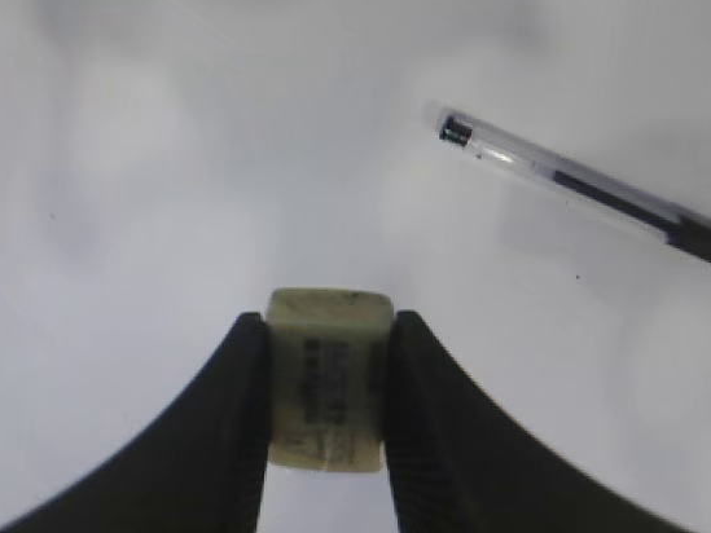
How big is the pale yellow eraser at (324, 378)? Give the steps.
True size ≈ 3.2 cm
Edges: (317, 469), (331, 291)
Size in pixels = √((331 - 317)² + (469 - 291)²) = 179 px
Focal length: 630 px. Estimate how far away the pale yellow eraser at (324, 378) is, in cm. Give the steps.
Depth = focal length · true size / size in pixels = 630 · 3.2 / 179 = 11.3 cm
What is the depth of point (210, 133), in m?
0.211
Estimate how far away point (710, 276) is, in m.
0.213
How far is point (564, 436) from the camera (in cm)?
22.4
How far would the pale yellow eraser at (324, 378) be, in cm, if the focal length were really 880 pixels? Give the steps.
Depth = focal length · true size / size in pixels = 880 · 3.2 / 179 = 15.7 cm
